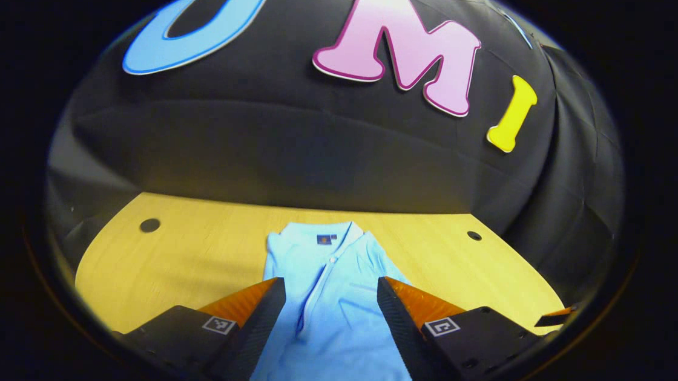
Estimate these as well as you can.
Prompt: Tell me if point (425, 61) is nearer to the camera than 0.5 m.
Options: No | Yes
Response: Yes

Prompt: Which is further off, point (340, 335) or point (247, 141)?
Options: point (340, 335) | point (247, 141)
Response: point (247, 141)

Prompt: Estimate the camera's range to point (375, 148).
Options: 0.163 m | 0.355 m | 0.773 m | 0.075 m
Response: 0.355 m

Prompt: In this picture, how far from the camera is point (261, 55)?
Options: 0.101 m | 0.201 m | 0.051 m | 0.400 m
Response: 0.201 m

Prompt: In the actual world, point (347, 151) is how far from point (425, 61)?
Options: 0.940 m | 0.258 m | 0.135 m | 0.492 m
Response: 0.258 m

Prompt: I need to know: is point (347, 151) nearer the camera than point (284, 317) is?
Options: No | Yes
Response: No

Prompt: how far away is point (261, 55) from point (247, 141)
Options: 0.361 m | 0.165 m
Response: 0.165 m

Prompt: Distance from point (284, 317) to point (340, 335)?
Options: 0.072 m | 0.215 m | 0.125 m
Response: 0.072 m

